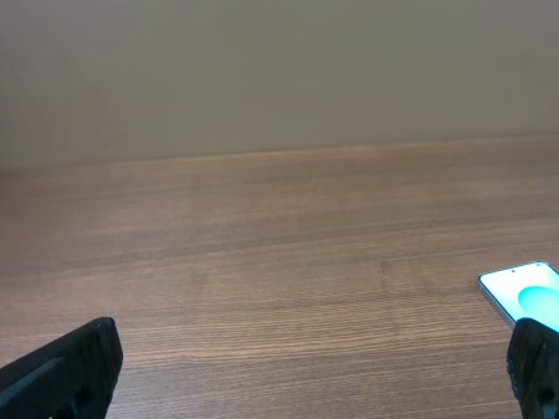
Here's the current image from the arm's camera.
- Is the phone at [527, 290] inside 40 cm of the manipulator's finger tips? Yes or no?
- Yes
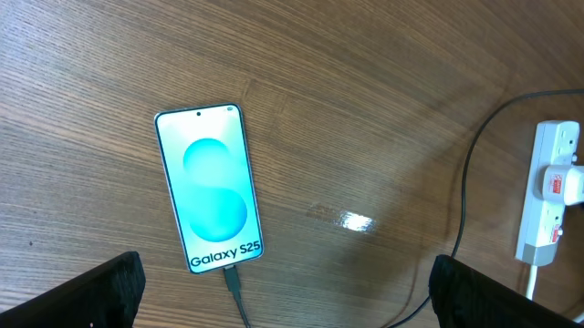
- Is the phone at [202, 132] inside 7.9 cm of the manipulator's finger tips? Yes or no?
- No
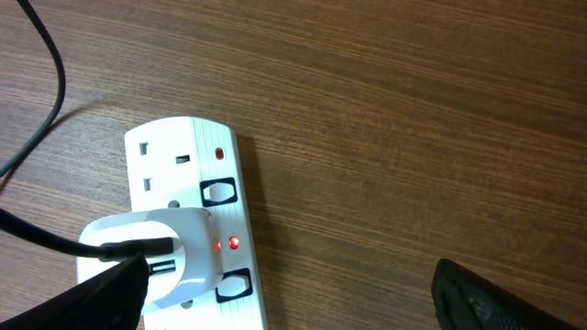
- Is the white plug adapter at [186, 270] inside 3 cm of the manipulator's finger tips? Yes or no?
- No
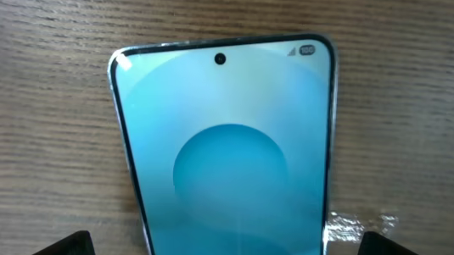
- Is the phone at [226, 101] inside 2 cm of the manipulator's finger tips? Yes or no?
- No
